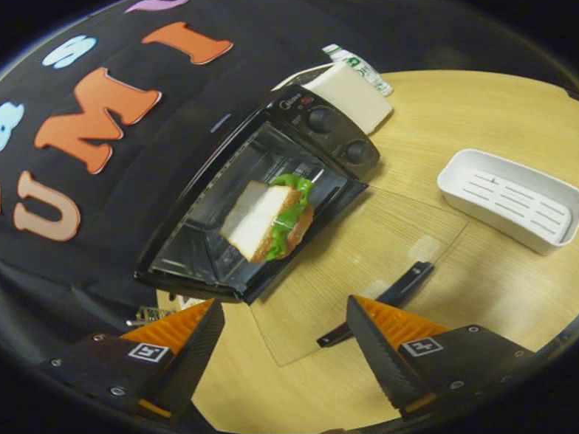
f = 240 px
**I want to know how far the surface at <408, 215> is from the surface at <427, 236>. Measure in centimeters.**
~3.9 cm

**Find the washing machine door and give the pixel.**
not in the image

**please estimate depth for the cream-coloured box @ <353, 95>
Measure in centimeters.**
~32.9 cm

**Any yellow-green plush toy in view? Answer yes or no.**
no

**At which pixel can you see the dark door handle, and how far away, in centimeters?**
<408, 285>, 20.7 cm

